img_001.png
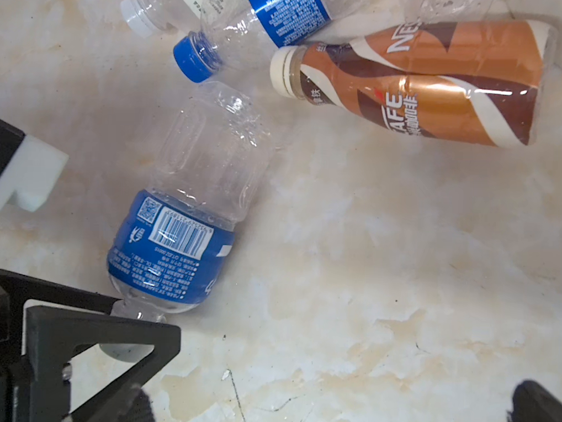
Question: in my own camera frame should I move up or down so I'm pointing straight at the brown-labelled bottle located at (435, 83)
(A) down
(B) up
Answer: B

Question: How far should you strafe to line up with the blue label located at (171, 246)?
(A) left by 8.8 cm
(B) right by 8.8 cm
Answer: A

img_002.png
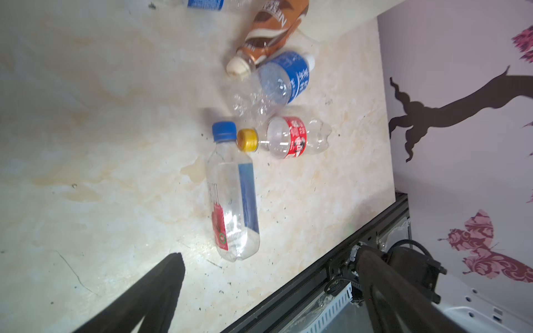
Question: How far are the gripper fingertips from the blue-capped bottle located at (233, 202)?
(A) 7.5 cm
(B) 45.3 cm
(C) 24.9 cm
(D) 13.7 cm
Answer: D

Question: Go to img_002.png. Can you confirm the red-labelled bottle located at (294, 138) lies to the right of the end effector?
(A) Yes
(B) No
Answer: A

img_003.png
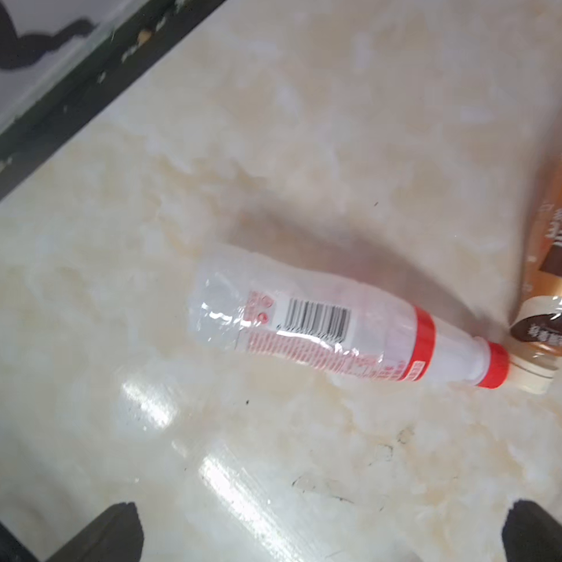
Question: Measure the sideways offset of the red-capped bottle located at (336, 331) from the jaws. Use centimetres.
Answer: Right by 1.2 cm

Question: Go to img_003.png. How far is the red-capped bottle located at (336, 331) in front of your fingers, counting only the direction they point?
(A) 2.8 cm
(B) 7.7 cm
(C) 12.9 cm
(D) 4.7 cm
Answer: C

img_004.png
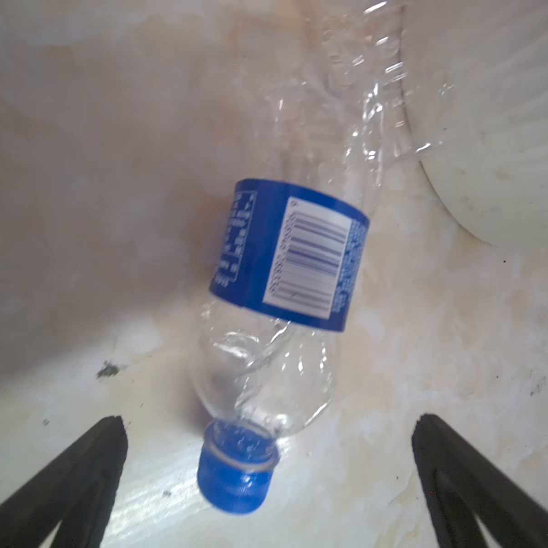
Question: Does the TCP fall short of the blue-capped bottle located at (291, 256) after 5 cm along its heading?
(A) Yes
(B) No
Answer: B

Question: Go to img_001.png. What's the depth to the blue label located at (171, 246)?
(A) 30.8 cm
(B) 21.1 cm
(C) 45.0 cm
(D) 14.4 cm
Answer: B

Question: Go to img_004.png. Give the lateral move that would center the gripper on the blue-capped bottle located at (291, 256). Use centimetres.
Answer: Right by 0.9 cm

